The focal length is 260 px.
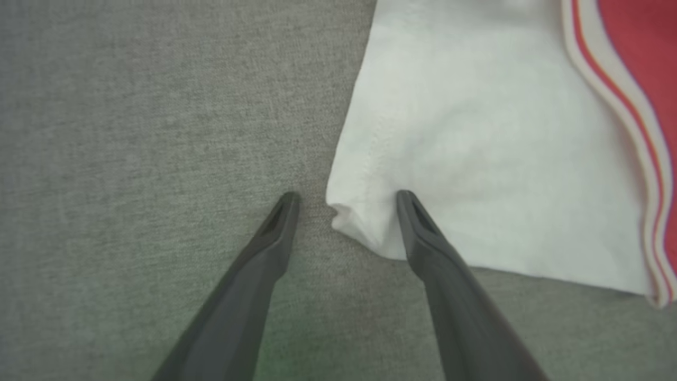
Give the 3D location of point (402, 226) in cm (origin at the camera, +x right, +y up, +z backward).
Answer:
(2.3, -1.6, -9.2)

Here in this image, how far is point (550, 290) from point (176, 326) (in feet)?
0.46

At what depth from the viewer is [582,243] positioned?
0.10 meters

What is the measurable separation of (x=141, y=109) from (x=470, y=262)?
5.48 inches

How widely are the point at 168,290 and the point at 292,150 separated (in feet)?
0.22

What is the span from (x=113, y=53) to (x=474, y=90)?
0.14m

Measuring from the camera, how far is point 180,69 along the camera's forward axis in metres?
0.10

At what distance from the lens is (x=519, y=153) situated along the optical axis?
0.10 m

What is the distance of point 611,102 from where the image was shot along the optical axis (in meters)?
0.10

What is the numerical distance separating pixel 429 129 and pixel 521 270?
0.07 meters

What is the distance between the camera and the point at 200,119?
0.10 meters

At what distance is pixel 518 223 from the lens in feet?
0.34

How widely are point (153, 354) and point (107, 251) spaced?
0.04 meters

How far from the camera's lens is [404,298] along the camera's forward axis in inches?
3.69

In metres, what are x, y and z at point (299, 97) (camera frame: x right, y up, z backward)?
(-0.014, 0.032, -0.097)

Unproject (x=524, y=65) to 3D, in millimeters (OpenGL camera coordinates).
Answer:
(77, 48, -103)

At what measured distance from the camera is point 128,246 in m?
0.09

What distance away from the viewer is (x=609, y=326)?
0.10 m
